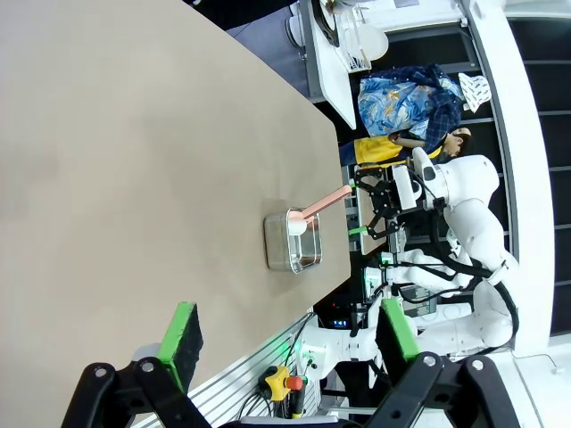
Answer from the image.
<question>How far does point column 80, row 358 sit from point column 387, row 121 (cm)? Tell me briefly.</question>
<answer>About 199.3 cm, straight-line.</answer>
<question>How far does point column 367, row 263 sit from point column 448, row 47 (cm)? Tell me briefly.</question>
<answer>About 440.9 cm, straight-line.</answer>
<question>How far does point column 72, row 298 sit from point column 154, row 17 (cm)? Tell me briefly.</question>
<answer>About 38.2 cm, straight-line.</answer>
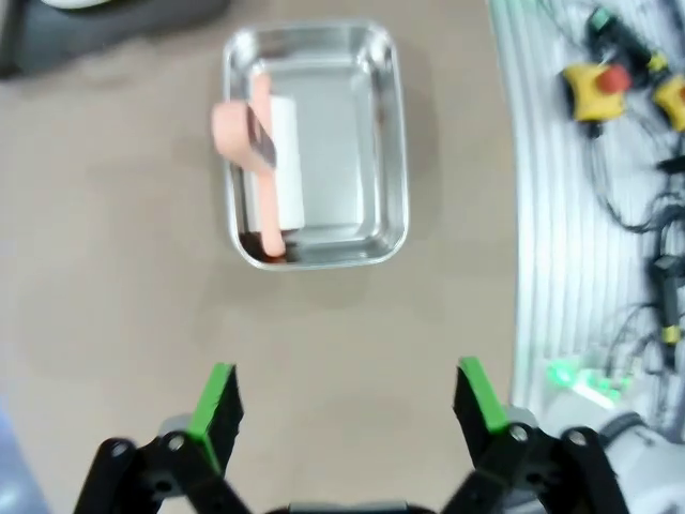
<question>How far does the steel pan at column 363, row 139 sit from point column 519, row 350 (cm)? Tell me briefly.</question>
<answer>About 39.0 cm, straight-line.</answer>
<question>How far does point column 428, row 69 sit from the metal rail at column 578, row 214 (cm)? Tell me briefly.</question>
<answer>About 34.4 cm, straight-line.</answer>
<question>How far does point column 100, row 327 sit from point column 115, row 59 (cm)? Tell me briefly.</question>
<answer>About 25.9 cm, straight-line.</answer>
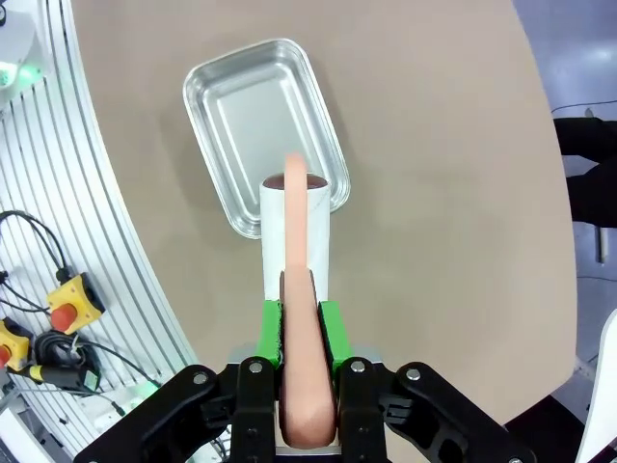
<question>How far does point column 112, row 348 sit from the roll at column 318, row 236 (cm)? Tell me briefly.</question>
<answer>About 54.9 cm, straight-line.</answer>
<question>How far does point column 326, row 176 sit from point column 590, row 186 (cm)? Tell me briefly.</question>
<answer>About 106.4 cm, straight-line.</answer>
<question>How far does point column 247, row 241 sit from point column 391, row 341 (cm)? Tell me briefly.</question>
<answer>About 23.0 cm, straight-line.</answer>
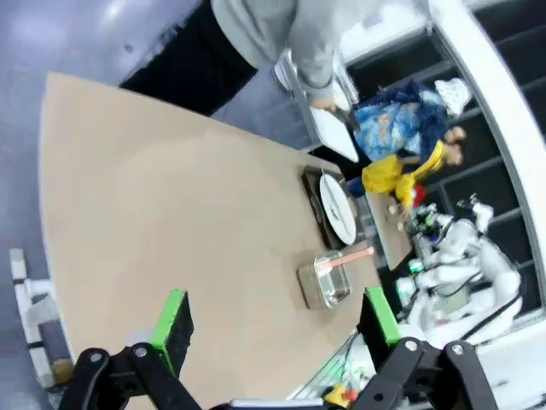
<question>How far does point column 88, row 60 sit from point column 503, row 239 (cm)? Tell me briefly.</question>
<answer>About 504.1 cm, straight-line.</answer>
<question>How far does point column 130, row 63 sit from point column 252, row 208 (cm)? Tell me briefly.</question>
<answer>About 149.9 cm, straight-line.</answer>
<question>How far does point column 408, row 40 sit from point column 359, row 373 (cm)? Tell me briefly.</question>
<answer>About 560.4 cm, straight-line.</answer>
